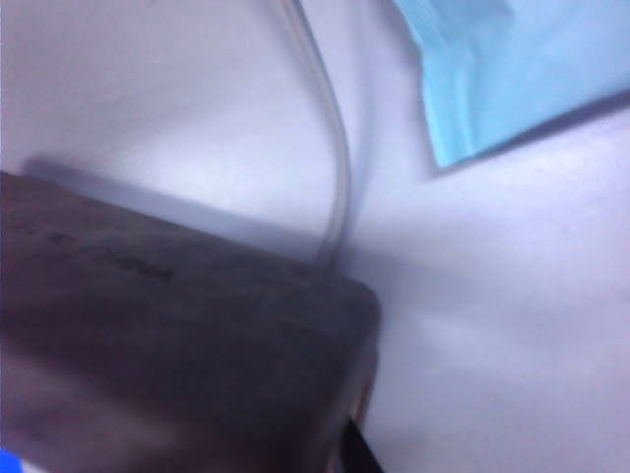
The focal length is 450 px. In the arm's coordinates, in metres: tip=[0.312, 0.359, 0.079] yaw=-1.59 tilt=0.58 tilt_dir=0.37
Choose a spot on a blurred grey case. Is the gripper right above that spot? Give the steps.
Blurred grey case: pixel (178, 336)
Spot straight below the gripper: (325, 355)
Error right in the image ≈ -0.006 m
Error up in the image ≈ 0.021 m
Image right, in the arm's axes = (cos(yaw), sin(yaw)) = (cos(-1.59), sin(-1.59)) = (-0.019, -1.000)
Image up, in the arm's axes = (-sin(yaw), cos(yaw)) = (1.000, -0.019)
Move = error right × image right + error up × image up = -0.006 × (-0.019, -1.000) + 0.021 × (1.000, -0.019) = (0.021, 0.006) m
New position = tip + move = (0.312, 0.359) + (0.021, 0.006) = (0.333, 0.365) m
Length of the move = √(0.021² + 0.006²) = 0.022 m
Lined up (within 0.02 m)? 0.022 ≥ 0.02, so no
